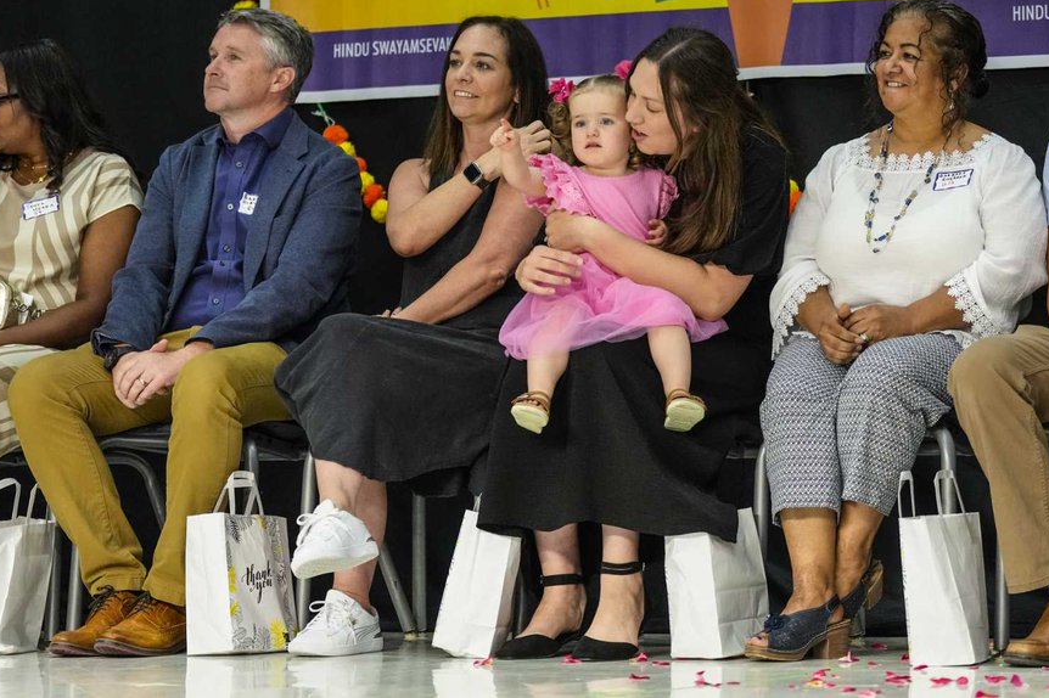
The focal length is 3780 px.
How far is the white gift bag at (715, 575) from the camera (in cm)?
673.4
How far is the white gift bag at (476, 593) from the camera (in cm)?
691.8
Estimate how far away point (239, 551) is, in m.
6.918
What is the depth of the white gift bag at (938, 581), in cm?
645.7
